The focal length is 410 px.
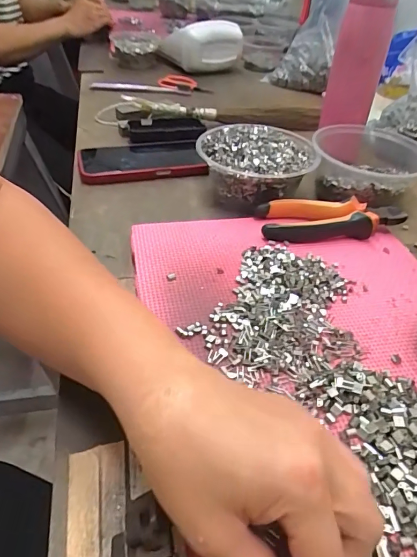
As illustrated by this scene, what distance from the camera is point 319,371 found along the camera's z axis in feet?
0.950

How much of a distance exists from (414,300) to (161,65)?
0.775 metres

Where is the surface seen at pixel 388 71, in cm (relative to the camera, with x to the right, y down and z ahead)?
(33.3, -38.4, 76.1)

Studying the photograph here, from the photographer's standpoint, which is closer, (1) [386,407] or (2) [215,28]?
(1) [386,407]

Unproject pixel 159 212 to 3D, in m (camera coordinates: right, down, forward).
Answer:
(-0.054, -0.074, 0.460)

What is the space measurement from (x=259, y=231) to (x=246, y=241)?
0.85 inches

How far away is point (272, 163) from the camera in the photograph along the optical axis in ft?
1.410

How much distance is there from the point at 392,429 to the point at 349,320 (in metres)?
0.099

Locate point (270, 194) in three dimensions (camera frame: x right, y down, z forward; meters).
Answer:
(0.067, -0.091, 0.446)

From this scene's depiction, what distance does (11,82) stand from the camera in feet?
3.293

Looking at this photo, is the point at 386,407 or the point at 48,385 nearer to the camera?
the point at 386,407

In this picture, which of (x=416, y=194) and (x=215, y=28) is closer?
(x=416, y=194)

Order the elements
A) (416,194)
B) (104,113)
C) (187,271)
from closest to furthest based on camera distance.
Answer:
(187,271) < (416,194) < (104,113)

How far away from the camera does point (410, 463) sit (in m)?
0.238

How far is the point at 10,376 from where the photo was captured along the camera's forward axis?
104.4 cm

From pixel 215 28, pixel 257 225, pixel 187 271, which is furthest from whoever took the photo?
pixel 215 28

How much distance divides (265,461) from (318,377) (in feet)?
0.439

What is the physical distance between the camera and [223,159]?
44.2 centimetres

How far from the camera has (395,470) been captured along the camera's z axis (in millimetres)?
237

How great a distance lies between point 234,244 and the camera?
39.3 cm

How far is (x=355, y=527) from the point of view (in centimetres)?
17.4

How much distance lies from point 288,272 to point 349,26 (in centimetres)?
34.2
